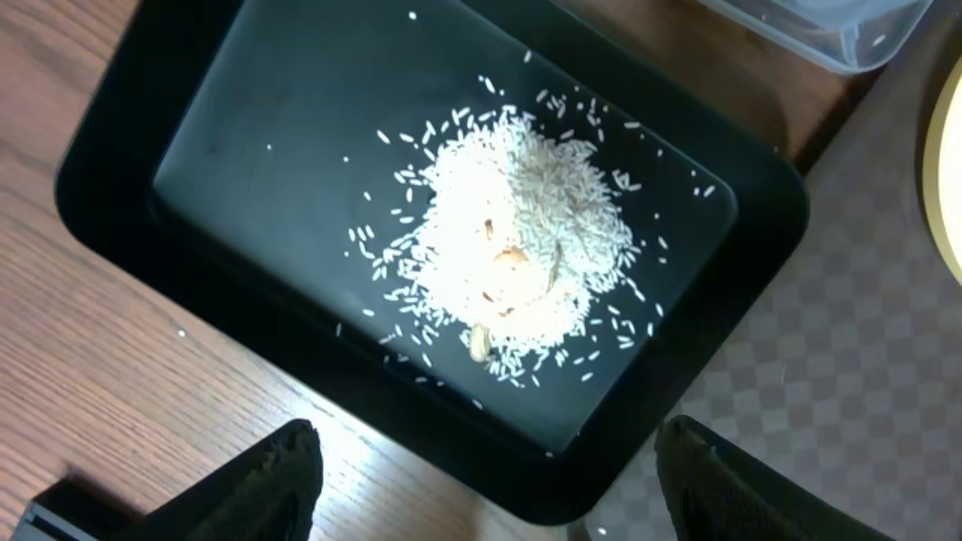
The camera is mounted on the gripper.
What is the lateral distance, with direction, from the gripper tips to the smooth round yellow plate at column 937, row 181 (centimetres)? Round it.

20 centimetres right

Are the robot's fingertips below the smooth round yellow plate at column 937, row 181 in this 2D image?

yes

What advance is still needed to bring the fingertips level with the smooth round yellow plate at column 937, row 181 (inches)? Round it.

5 inches

